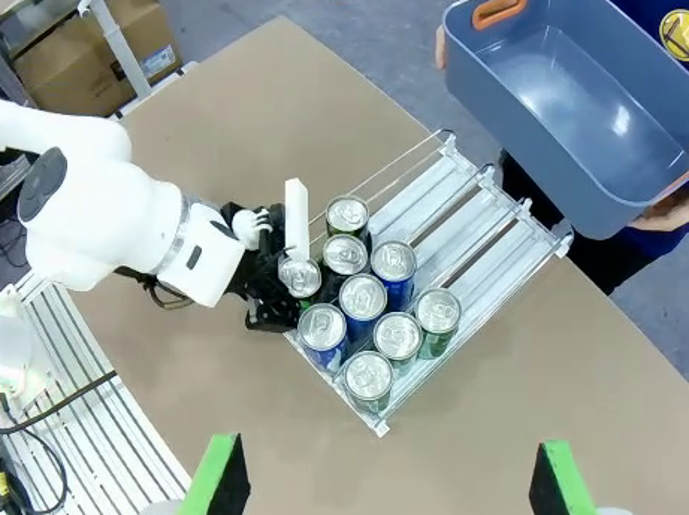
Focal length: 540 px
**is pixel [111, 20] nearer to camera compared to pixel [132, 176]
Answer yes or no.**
no

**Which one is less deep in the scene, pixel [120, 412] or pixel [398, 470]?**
pixel [398, 470]

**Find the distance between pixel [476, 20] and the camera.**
0.545 metres

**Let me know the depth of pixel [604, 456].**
0.618 metres

